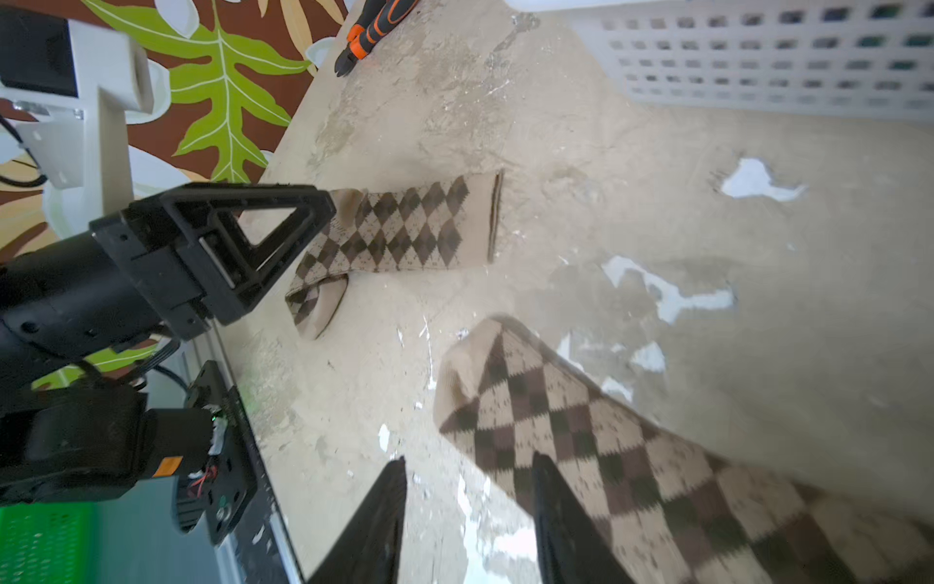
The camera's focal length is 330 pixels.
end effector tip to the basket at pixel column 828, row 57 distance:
187 millimeters
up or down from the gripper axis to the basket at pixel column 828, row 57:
up
